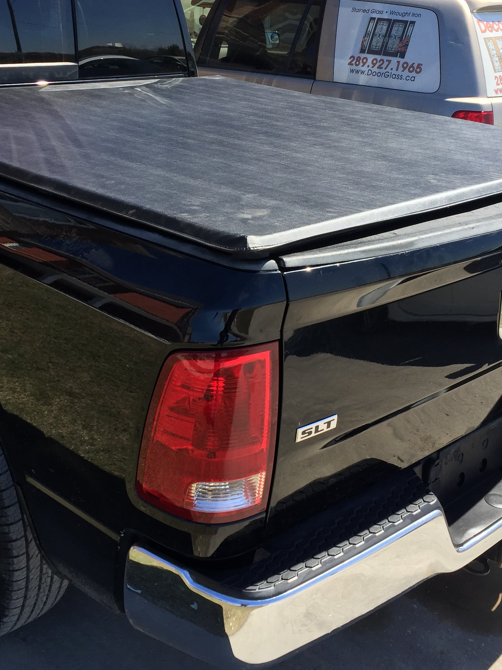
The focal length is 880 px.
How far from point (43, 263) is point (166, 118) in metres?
1.27

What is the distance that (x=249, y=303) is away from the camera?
5.69 feet

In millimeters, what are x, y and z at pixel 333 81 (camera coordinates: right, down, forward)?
(585, -1799, 6105)

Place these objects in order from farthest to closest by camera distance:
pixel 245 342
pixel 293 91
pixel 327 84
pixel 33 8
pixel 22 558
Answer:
pixel 327 84
pixel 293 91
pixel 33 8
pixel 22 558
pixel 245 342

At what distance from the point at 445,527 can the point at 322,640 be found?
0.43m

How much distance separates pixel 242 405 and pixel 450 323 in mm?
654

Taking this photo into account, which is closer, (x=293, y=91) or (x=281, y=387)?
(x=281, y=387)

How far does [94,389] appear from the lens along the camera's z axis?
6.63 feet

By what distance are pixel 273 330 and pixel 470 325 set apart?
2.28ft

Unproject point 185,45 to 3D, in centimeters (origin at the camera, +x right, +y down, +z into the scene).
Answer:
(-33, -144, 426)

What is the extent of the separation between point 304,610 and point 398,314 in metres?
0.69

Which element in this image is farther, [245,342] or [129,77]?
[129,77]

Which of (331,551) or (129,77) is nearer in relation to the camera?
(331,551)

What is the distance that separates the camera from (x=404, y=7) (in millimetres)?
5749

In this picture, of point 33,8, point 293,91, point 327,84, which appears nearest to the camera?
point 33,8

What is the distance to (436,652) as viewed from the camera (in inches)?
115

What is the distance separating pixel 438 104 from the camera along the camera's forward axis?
18.2 ft

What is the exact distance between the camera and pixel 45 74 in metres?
3.69

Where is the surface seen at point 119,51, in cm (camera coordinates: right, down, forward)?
(-61, -131, 396)

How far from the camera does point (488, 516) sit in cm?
250

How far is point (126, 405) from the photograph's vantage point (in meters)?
1.95

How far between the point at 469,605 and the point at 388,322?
1523 millimetres

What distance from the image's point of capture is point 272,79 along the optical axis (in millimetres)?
6309
